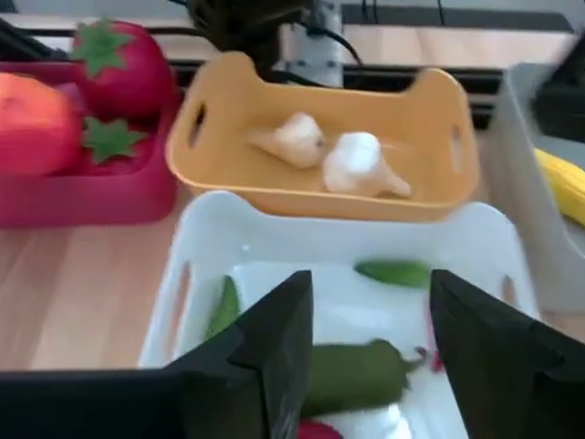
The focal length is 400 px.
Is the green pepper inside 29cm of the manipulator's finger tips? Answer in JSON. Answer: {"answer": true}
